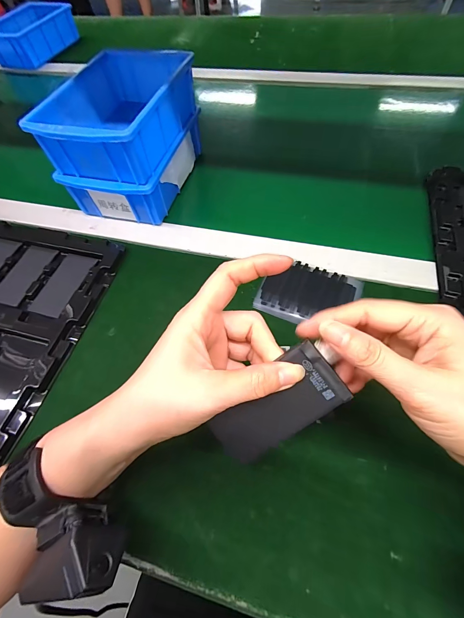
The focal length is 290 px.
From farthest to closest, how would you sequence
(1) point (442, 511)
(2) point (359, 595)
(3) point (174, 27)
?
(3) point (174, 27), (1) point (442, 511), (2) point (359, 595)

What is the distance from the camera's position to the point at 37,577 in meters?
0.173

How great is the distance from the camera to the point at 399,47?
638 mm

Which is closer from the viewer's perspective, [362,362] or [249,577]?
[362,362]

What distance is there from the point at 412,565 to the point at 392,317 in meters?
0.188

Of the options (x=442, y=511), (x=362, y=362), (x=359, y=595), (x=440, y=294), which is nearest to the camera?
(x=362, y=362)

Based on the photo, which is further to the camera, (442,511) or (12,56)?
(12,56)

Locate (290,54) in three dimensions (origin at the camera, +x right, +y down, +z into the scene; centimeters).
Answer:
(13.3, -58.6, 67.0)

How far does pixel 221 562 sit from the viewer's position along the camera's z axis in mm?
214

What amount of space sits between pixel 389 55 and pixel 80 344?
841 mm

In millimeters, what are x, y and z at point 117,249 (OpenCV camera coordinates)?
(-146, -76, 372)

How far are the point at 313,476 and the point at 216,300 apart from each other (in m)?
0.171

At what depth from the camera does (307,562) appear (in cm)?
21.1

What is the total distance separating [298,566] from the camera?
0.210 metres

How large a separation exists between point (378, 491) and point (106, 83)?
23.09 inches

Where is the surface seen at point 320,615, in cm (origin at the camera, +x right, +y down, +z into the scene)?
(6.0, 20.9, 19.8)

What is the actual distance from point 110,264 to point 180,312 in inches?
8.79

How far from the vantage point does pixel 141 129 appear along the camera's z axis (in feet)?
1.030

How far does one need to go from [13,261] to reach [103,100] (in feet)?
0.856

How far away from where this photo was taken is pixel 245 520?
22.7 centimetres

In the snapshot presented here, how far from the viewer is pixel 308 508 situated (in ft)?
0.744

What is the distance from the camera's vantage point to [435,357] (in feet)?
0.500

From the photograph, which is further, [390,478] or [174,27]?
[174,27]
